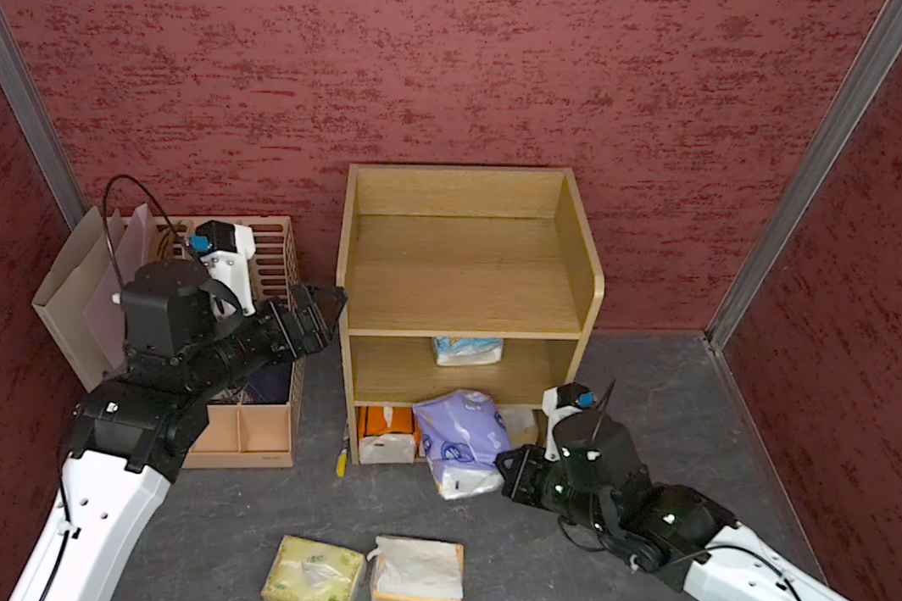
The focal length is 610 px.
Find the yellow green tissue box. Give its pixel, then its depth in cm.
(301, 572), 85.6 cm
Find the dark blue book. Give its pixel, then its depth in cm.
(275, 390), 104.1 cm
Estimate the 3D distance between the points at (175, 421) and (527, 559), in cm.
64.1
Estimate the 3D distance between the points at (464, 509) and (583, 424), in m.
0.43
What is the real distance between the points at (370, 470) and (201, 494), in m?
0.28
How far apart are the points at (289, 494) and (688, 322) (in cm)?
87.1
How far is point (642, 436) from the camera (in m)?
1.08
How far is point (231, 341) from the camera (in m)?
0.56
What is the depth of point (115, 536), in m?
0.44
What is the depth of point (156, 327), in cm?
47.1
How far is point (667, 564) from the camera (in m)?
0.54
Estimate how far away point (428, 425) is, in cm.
83.2
